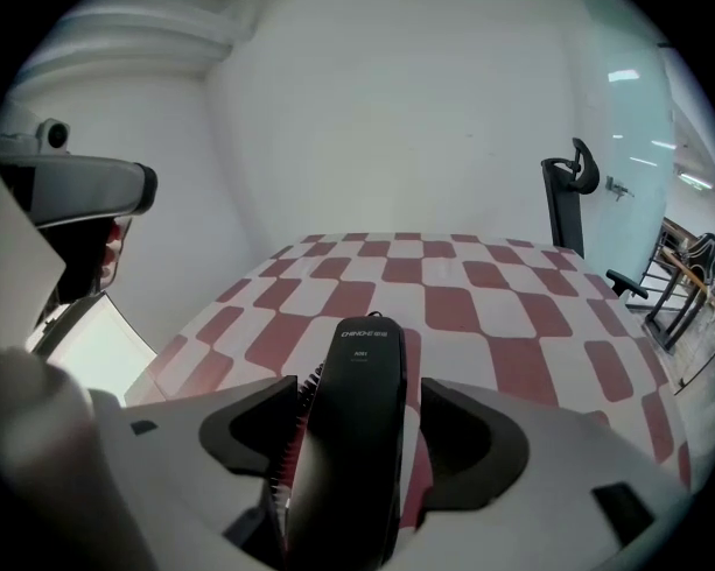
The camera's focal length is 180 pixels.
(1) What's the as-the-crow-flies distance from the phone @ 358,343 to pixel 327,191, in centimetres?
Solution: 102.6 cm
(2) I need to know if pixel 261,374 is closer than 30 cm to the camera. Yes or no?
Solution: Yes
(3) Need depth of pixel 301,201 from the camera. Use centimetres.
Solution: 101.6 cm
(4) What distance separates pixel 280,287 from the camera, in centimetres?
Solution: 30.9 cm
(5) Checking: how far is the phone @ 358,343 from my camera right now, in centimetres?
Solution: 11.9 cm
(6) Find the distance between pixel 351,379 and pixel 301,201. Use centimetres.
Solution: 114.0 cm
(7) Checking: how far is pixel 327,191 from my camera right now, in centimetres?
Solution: 94.4 cm
